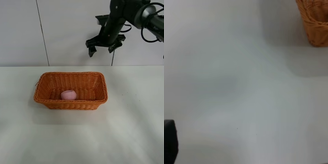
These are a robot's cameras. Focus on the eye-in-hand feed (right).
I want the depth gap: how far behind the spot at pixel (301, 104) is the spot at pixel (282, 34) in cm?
Approximately 9.2 cm

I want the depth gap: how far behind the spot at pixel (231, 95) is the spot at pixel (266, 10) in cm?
Approximately 12.5 cm

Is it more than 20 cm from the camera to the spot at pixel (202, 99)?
Yes

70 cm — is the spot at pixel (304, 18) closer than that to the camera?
Yes

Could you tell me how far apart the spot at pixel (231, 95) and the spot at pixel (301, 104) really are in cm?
Approximately 15.5 cm

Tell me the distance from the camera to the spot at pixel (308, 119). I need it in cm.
Approximately 35.1 cm

